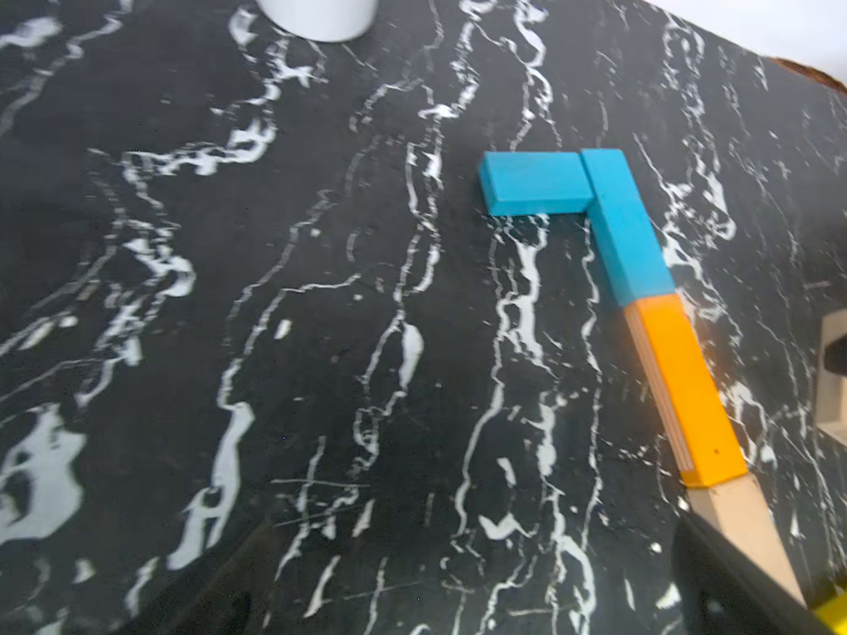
1. how far ahead along the gripper direction is the orange plank @ (700, 431)
1) 148 millimeters 2) 451 millimeters 3) 259 millimeters 4) 85 millimeters
4
2. Could you tell me how far to the left or right the orange plank @ (700, 431) is from the fingers?
1) left: 107 millimeters 2) right: 107 millimeters
2
